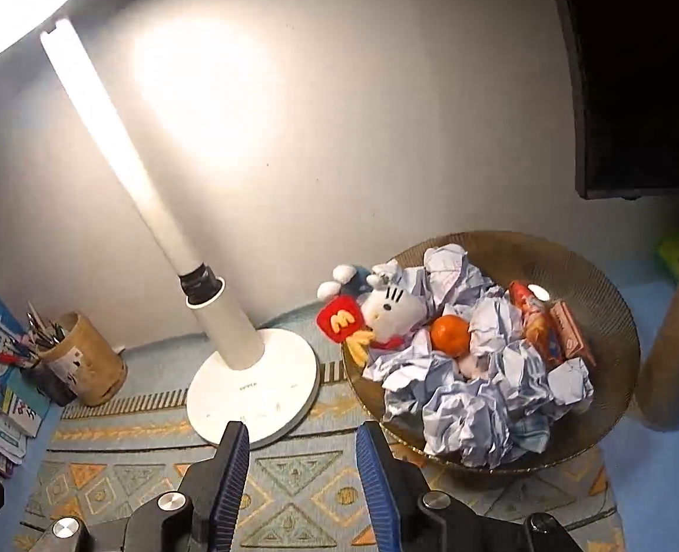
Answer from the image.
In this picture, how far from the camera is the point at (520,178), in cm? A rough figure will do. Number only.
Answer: 35
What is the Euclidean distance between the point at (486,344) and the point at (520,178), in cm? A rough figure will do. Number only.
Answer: 19
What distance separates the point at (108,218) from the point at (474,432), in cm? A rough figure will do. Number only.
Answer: 43
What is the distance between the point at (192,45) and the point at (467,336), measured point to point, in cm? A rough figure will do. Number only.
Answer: 36
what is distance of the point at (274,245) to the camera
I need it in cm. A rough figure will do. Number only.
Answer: 40
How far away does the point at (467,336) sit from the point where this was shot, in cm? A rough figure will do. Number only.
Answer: 30
